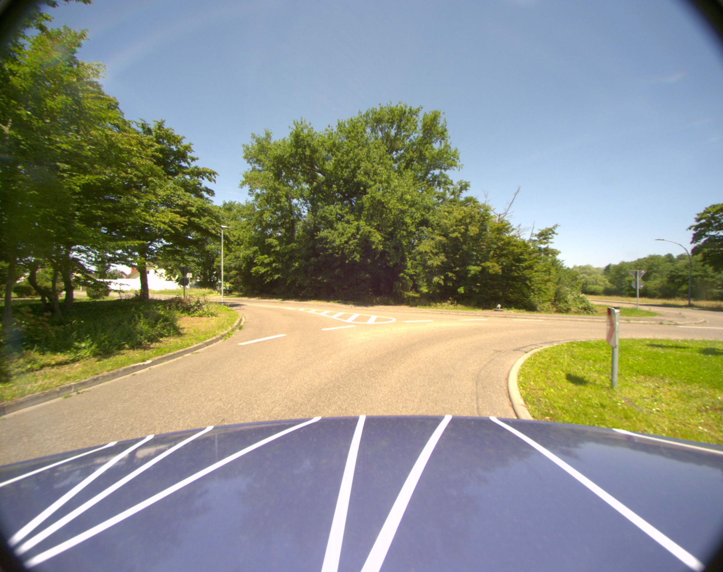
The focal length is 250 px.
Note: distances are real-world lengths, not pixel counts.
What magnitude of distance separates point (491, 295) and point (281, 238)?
972 inches

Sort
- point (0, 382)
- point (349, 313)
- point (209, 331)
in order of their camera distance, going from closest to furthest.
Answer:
1. point (0, 382)
2. point (209, 331)
3. point (349, 313)

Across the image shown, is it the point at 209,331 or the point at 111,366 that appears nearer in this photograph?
the point at 111,366

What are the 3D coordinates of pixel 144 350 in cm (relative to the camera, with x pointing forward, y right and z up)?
(603, -520, -147)

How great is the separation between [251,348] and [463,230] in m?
15.6

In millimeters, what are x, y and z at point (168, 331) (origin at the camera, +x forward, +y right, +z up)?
(7323, -5611, -1214)

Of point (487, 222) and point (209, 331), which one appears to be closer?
point (209, 331)

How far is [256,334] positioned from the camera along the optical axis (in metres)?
8.99

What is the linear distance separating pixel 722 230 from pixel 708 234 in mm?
1002

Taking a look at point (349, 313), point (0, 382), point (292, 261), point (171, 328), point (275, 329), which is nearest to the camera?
point (0, 382)

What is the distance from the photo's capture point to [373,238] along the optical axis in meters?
18.0

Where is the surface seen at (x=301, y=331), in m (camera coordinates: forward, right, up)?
(9.64, -2.33, -1.61)

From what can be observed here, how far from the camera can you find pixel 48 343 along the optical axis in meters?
5.23

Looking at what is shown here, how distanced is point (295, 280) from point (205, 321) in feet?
66.5

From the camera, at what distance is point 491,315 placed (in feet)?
49.6

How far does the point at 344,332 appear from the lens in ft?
30.4

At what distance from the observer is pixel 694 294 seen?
66161mm

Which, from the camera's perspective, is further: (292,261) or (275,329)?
(292,261)

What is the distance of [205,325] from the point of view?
973 cm

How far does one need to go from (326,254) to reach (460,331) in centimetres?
1551

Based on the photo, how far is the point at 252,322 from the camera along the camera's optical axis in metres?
11.9

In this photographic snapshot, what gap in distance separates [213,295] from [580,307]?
4257 cm

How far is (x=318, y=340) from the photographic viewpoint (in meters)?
7.73
